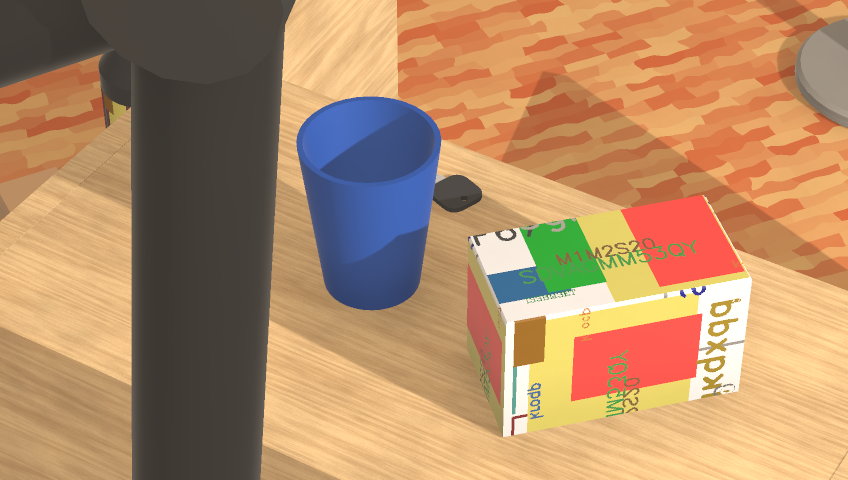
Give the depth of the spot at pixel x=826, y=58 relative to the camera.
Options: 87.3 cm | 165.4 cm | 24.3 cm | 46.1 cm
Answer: 165.4 cm
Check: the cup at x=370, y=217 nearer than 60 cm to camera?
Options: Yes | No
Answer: No
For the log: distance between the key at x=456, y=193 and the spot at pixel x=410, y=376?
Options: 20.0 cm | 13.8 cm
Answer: 13.8 cm
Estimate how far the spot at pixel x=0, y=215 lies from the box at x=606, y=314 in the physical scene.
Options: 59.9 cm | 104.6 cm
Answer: 59.9 cm
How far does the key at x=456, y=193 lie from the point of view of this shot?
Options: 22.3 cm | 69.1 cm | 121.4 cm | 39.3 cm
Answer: 121.4 cm
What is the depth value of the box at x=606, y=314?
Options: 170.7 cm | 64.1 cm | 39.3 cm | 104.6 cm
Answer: 104.6 cm
